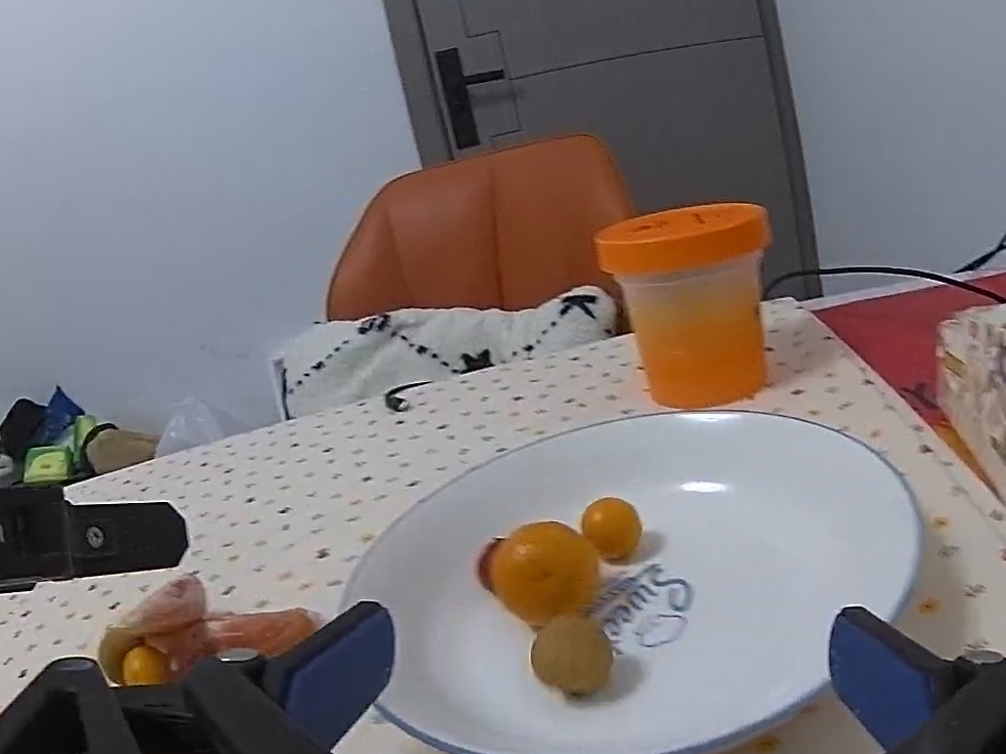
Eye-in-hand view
Of the two, the brown round fruit and the small orange, the one nearest the camera is the brown round fruit.
The breadth of the brown round fruit is about 0.03 m.
distance from the small orange at pixel (613,528) to the brown round fruit at pixel (572,656) is roughly 0.07 m
